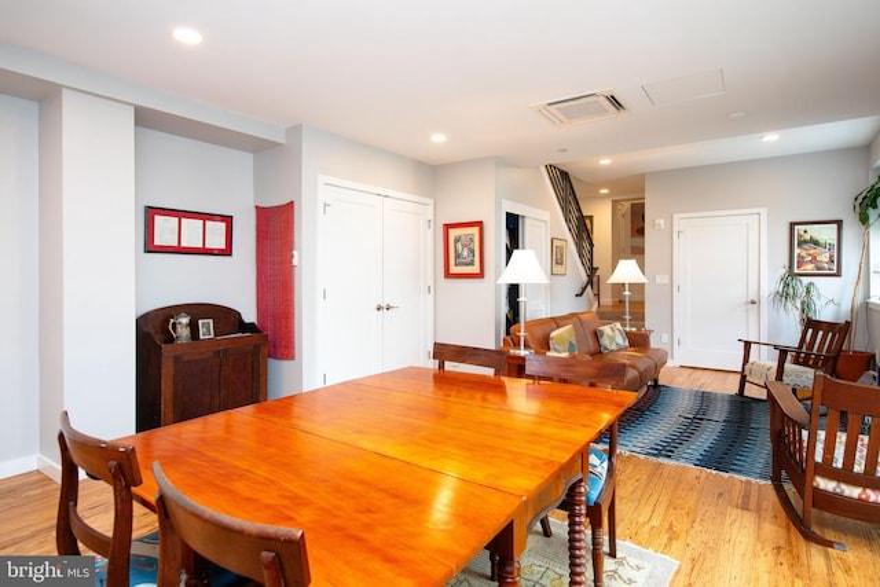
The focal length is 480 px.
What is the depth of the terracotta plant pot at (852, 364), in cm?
443.4
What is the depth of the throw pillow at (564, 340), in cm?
428.1
